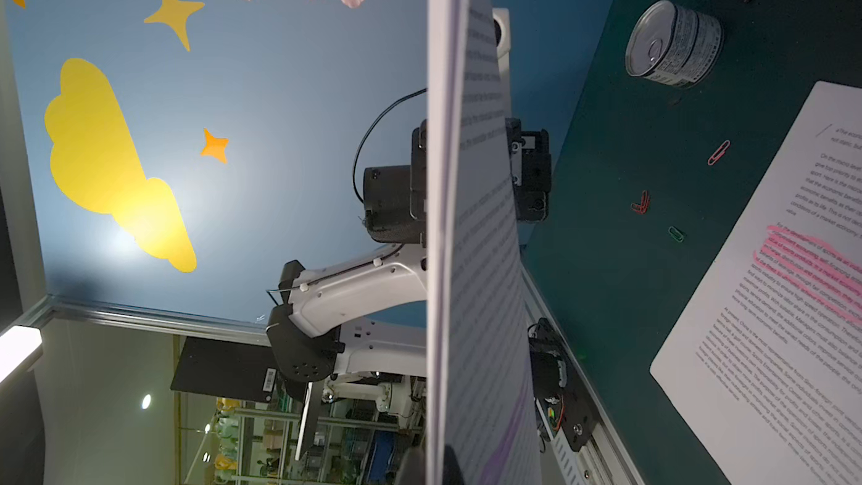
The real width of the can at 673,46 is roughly 9.3 cm.
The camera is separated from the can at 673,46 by 43.9 cm.
